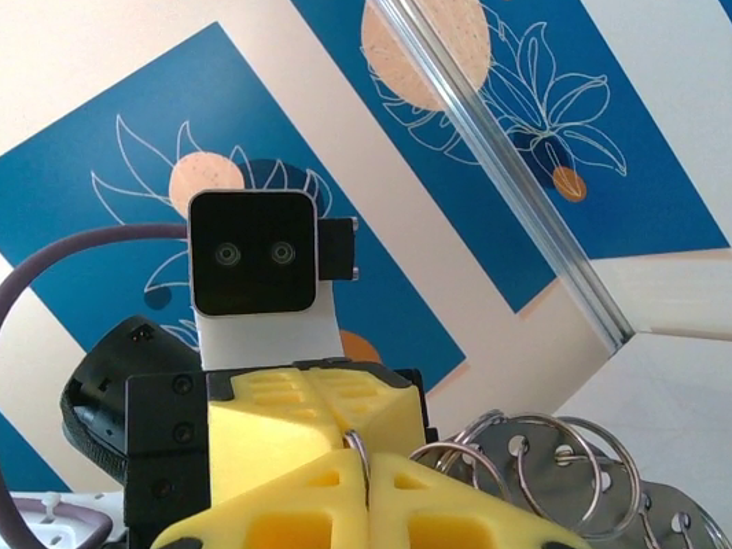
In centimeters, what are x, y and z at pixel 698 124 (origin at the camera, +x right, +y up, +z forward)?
(34.3, 15.5, 55.7)

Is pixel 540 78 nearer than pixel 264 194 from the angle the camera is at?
No

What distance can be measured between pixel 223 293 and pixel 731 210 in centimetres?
61.2

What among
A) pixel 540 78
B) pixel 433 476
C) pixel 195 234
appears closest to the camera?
pixel 433 476

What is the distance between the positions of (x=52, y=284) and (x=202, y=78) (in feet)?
1.122

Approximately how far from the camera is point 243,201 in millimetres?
178

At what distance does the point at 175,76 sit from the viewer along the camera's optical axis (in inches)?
29.27

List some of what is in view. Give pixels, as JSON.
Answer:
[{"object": "top ring", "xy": [356, 446]}]

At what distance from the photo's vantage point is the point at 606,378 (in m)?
0.792

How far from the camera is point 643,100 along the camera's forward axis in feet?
1.948

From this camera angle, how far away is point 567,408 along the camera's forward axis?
784 mm

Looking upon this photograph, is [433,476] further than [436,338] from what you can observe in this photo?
No

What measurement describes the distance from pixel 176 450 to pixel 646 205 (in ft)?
2.236

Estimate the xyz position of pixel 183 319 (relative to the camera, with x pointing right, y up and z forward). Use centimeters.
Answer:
(-24.9, -6.1, 73.2)

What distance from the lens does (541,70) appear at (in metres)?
0.686

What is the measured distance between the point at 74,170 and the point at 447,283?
54.4 centimetres

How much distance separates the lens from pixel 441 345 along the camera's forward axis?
0.826 m

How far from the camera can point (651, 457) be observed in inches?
23.60
